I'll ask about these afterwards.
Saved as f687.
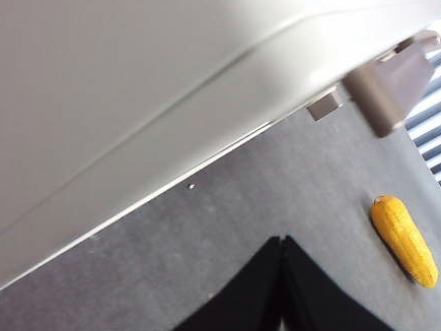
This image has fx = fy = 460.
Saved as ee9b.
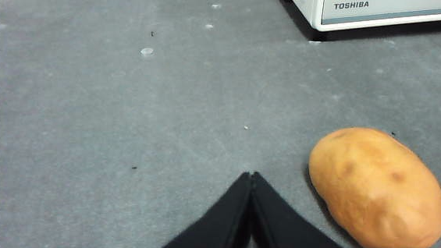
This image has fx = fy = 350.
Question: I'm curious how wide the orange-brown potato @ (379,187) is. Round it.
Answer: 0.06 meters

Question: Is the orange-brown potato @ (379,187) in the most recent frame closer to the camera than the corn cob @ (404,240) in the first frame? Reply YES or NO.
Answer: YES

